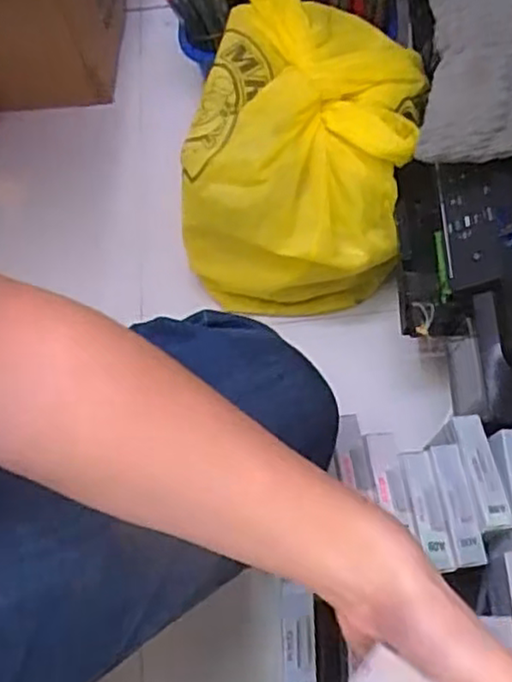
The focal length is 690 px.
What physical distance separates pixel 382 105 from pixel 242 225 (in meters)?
0.21

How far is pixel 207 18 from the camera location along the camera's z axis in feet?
3.15

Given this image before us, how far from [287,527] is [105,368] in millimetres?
118

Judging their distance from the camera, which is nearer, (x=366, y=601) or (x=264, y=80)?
(x=366, y=601)

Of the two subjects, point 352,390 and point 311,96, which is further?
point 352,390

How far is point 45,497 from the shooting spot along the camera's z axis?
0.42 m

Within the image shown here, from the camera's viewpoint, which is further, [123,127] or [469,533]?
[123,127]

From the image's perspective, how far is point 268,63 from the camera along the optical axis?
0.78 metres

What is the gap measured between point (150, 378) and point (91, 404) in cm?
3.0

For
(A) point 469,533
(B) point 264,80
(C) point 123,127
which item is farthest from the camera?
(C) point 123,127

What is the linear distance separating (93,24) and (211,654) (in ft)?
2.62

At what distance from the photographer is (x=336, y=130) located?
2.441ft

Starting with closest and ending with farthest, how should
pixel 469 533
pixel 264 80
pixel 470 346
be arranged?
pixel 469 533 → pixel 470 346 → pixel 264 80

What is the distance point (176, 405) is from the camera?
334mm

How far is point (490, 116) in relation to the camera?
1.970 feet

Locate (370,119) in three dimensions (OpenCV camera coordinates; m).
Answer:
(0.125, -0.243, 0.740)

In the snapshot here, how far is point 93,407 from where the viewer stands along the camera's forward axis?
1.081 ft

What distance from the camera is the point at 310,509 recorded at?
340 millimetres

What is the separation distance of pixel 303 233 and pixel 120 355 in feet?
1.50

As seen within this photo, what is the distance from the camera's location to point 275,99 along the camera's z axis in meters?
0.74

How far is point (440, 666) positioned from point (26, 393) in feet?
0.75

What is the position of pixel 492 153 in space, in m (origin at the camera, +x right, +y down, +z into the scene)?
(0.217, -0.172, 0.613)

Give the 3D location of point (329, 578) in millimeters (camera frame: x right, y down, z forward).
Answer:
(38, 119, 345)
